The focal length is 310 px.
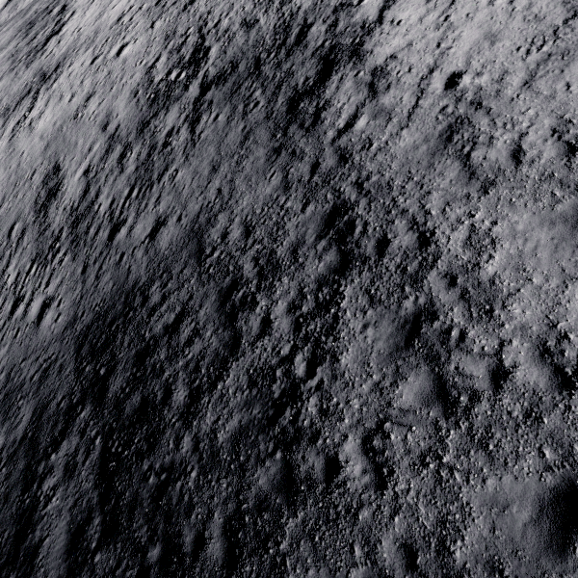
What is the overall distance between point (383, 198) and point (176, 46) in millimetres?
18700

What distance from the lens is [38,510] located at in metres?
11.2

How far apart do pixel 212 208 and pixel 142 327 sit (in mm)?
5396

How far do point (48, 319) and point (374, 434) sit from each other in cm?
1606

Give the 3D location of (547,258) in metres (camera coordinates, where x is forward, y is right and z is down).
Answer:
(7.04, 5.79, -0.68)

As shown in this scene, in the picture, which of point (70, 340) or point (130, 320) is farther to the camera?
point (70, 340)

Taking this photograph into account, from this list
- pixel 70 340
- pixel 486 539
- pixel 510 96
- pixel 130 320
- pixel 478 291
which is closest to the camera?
pixel 486 539

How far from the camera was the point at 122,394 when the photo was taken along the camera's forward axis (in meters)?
11.1

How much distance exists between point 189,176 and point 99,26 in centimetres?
2467

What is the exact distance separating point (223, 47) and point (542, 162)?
660 inches

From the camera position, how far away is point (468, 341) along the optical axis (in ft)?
23.0

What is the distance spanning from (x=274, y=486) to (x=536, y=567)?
505cm

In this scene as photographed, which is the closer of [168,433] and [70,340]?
[168,433]

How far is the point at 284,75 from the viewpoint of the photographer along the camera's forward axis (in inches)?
536

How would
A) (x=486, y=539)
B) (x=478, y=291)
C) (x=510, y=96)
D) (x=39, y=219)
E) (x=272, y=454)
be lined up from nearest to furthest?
(x=486, y=539) < (x=478, y=291) < (x=272, y=454) < (x=510, y=96) < (x=39, y=219)

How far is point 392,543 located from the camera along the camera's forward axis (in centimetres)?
623

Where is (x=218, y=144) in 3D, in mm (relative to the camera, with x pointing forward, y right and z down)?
(13688, -3189, -6462)

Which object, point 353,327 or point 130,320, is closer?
point 353,327

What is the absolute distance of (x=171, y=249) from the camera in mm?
12515

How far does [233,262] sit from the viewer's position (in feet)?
35.5

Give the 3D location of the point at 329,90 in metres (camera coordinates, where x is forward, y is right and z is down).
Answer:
(12.11, 1.60, -7.85)

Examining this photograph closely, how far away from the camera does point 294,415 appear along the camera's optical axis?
8.00m

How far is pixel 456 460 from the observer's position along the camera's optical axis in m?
6.32
